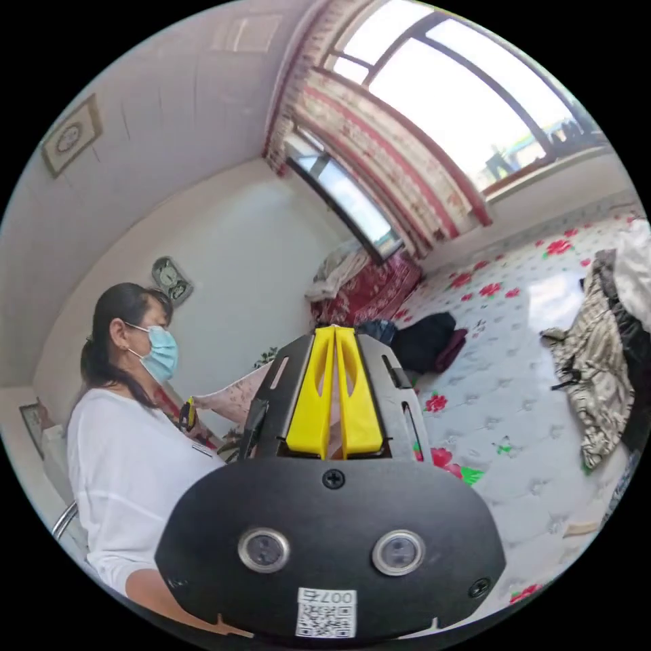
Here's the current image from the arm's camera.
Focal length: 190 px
**The spot at pixel (330,197): more than 2m from the lens or not?
A: Yes
B: No**
B

**Could you tell me how far apart the spot at pixel (211,221) and the spot at pixel (278,428) really are?
A: 0.26m
B: 1.11m
C: 0.54m
D: 2.29m**
D

**Give me the difference in range between the spot at pixel (428,401) and the spot at pixel (278,428), the first being farther.
A: 0.53m
B: 0.75m**
A

**Please estimate how far the spot at pixel (330,197) lies from the spot at pixel (428,401).
A: 1.67m
B: 1.08m**
A

**depth of the spot at pixel (211,221)
A: 14.14m
B: 3.30m
C: 6.83m
D: 1.60m**
D

